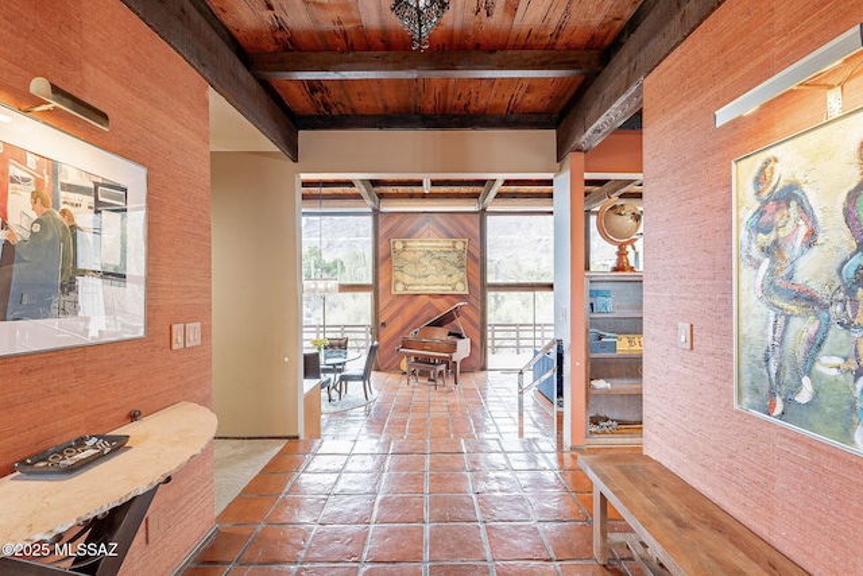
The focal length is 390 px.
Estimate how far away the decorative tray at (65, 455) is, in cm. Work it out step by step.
Edges: (24, 475), (127, 435)
Real span ≈ 35.7 cm
Apparent span = √((127 - 24)² + (475 - 435)²) = 110 px
Depth = focal length · real span / apparent span = 390 · 35.7 / 110 = 126.6 cm
